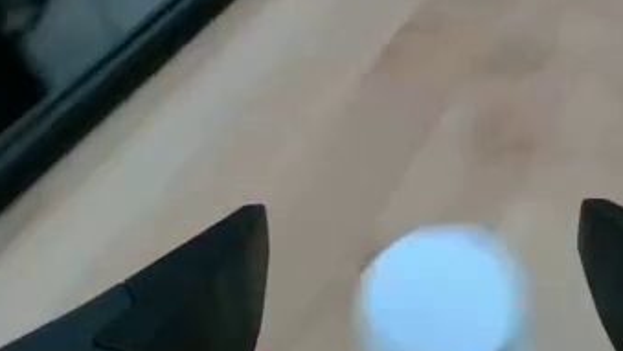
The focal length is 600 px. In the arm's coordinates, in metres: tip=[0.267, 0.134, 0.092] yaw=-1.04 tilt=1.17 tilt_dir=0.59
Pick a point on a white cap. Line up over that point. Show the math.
White cap: at (443, 300)
Going straight down, the gripper lands at: (434, 312)
Gap right in the image ≈ 0.002 m
Gap up in the image ≈ 0.003 m
Image right, in the arm's axes = (cos(yaw), sin(yaw)) = (cos(-1.04), sin(-1.04)) = (0.506, -0.862)
Image up, in the arm's axes = (-sin(yaw), cos(yaw)) = (0.862, 0.506)
Move = gap right × image right + gap up × image up = 0.002 × (0.506, -0.862) + 0.003 × (0.862, 0.506) = (0.004, 0.000) m
Target = tip + move = (0.267, 0.134) + (0.004, 0.000) = (0.271, 0.134) m
Length of the move = √(0.004² + 0.000²) = 0.004 m
Lined up to begin with (within 0.02 m)? 0.004 < 0.02, so yes
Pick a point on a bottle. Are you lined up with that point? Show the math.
Bottle: at (443, 337)
Going straight down, the gripper lands at: (434, 312)
Gap right in the image ≈ 0.001 m
Gap up in the image ≈ -0.005 m
Image right, in the arm's axes = (cos(yaw), sin(yaw)) = (cos(-1.04), sin(-1.04)) = (0.506, -0.862)
Image up, in the arm's axes = (-sin(yaw), cos(yaw)) = (0.862, 0.506)
Move = gap right × image right + gap up × image up = 0.001 × (0.506, -0.862) + (-0.005) × (0.862, 0.506) = (-0.004, -0.003) m
Target = tip + move = (0.267, 0.134) + (-0.004, -0.003) = (0.263, 0.131) m
Length of the move = √((-0.004)² + (-0.003)²) = 0.005 m
Lined up (within 0.02 m)? 0.005 < 0.02, so yes
